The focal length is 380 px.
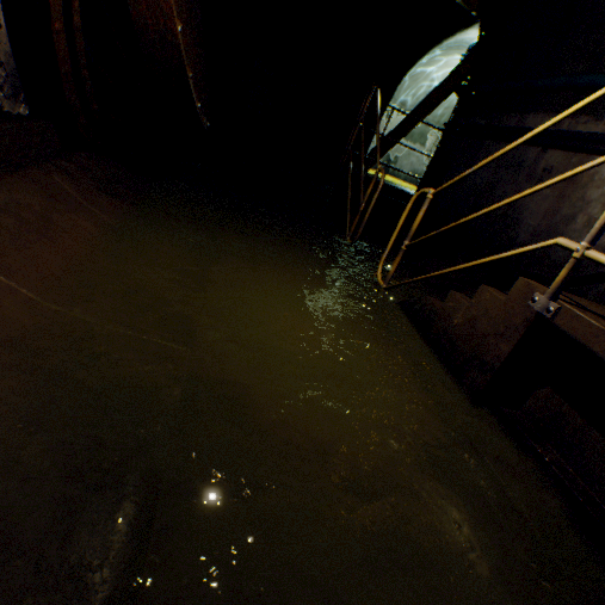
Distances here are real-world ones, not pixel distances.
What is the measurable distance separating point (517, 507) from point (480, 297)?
1.27 m

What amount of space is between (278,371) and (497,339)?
1.33 m

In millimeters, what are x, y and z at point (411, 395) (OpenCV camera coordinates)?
(745, 652, 2647)

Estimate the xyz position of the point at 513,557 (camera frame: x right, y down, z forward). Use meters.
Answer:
(0.94, 1.15, 1.70)

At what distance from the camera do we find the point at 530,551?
5.63 ft

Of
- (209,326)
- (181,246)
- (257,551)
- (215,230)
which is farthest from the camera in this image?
(215,230)

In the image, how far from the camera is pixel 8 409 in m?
1.22

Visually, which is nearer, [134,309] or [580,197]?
[134,309]

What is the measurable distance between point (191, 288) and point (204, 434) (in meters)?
1.19

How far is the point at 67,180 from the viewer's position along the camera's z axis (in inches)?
108

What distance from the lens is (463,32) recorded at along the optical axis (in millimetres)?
9683

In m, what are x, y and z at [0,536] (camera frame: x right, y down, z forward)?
(-0.78, 0.61, 0.92)

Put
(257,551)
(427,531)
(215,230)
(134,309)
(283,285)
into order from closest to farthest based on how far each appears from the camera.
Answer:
(257,551), (427,531), (134,309), (283,285), (215,230)

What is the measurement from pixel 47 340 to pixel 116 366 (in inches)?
11.6

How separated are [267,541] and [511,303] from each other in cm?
189

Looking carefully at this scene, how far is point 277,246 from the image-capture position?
4659mm

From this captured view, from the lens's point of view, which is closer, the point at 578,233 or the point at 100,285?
the point at 100,285

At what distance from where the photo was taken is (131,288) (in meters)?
2.24

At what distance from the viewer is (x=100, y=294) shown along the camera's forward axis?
2.03 meters

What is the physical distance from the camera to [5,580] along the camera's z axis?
851 mm

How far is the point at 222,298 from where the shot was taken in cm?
290

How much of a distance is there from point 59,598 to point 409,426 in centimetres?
190

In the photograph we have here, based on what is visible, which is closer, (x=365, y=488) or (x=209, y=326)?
(x=365, y=488)
